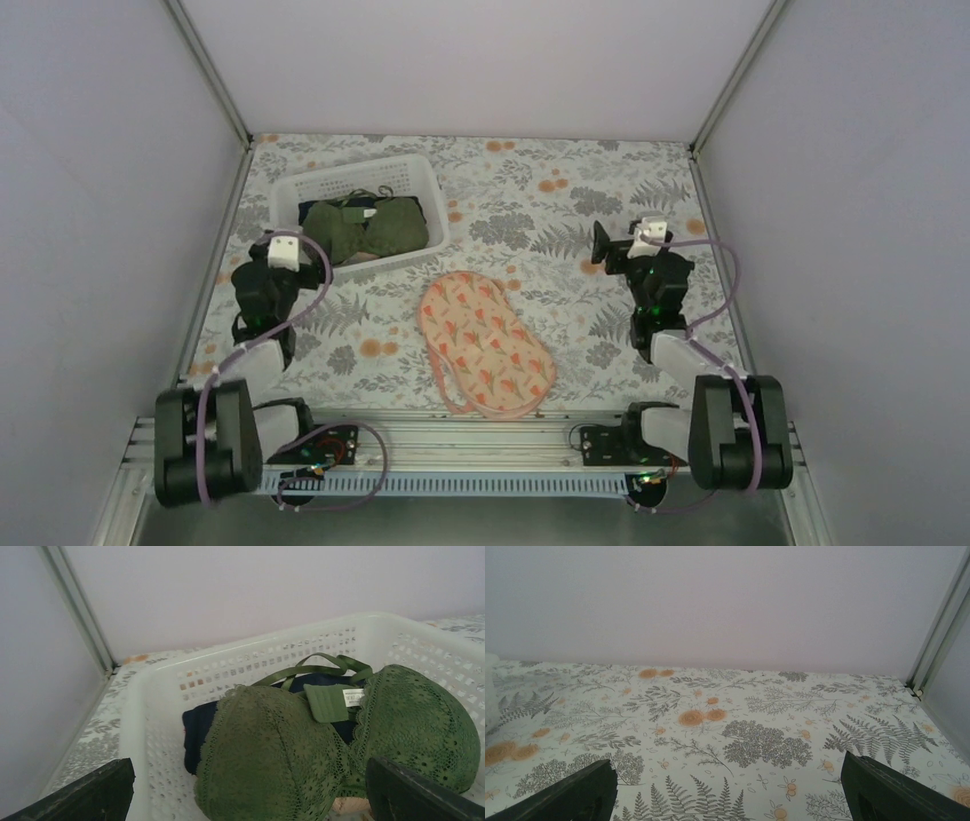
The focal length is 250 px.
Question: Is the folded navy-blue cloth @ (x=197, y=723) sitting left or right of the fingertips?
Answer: left

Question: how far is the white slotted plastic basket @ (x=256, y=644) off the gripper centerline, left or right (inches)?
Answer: right 0.5 in

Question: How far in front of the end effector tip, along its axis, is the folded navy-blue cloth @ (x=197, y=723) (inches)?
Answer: 6.0 in

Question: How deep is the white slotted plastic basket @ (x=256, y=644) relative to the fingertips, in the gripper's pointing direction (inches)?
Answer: 8.6 in

